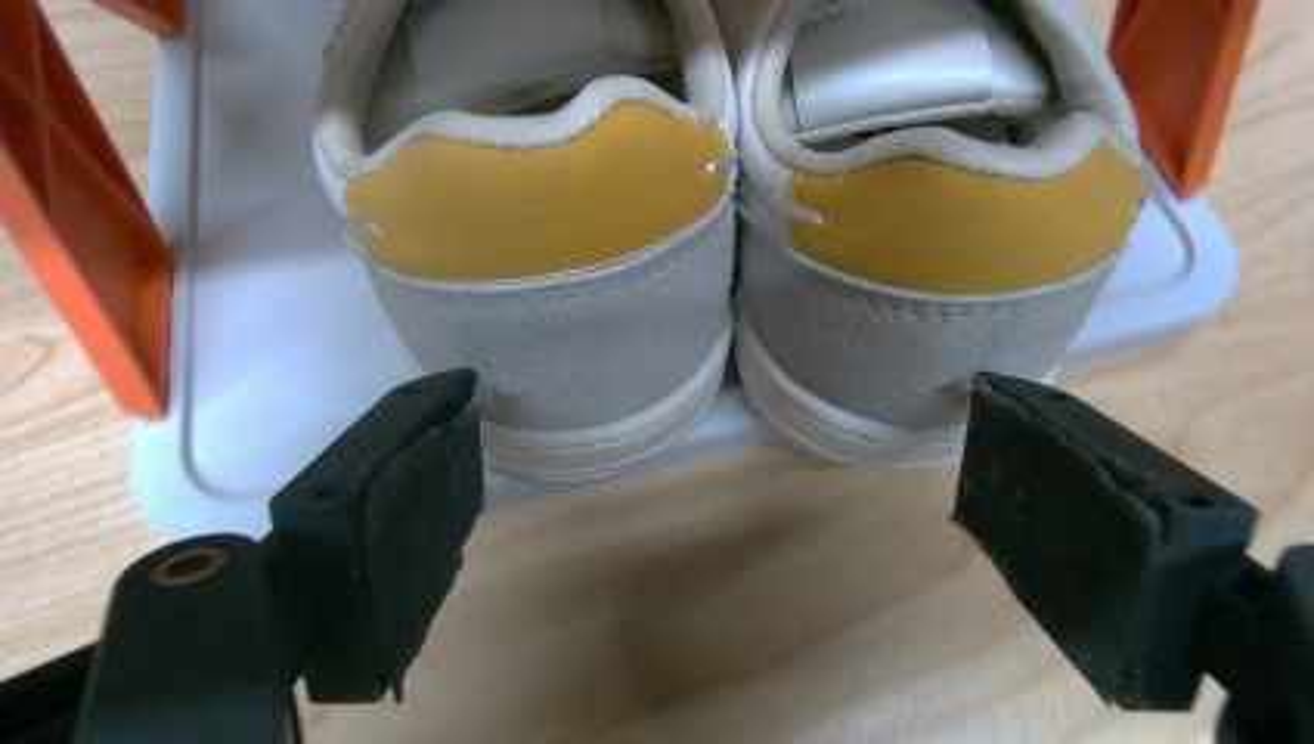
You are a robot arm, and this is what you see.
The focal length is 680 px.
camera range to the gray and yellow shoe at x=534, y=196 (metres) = 0.090
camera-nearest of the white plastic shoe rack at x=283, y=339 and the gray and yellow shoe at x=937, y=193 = gray and yellow shoe
